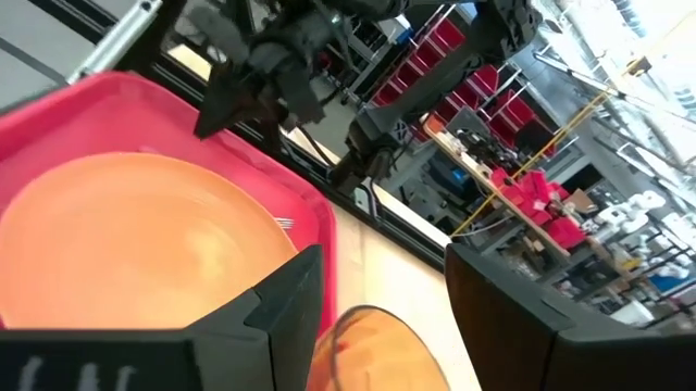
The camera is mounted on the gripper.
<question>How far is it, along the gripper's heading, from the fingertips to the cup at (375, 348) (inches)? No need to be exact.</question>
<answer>3 inches or so.</answer>
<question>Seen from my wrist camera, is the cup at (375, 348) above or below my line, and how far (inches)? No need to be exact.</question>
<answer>Nudge it 4 inches down.</answer>
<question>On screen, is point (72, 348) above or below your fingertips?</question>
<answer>Point (72, 348) appears below the fingertips in the shot.</answer>
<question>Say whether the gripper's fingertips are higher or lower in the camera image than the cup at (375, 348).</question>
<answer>The gripper's fingertips are higher in the camera image.</answer>
